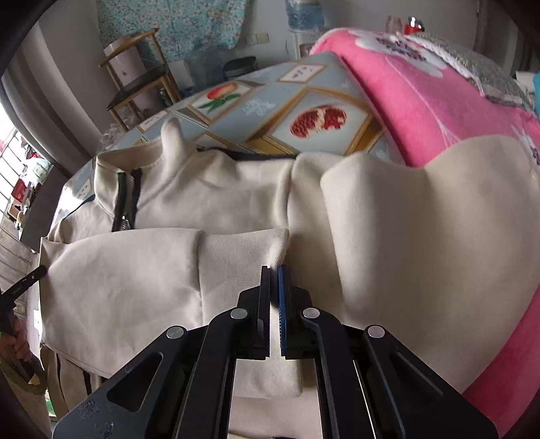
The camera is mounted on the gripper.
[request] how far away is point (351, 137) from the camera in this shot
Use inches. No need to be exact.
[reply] 7 inches.
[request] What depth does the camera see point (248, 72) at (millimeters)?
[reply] 1105 millimeters.
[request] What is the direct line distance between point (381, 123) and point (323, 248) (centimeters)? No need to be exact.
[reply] 14 centimeters.
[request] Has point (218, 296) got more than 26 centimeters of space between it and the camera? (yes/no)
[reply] No.
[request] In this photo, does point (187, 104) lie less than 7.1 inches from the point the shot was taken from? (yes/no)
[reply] No.
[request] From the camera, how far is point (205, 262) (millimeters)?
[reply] 128 millimeters.
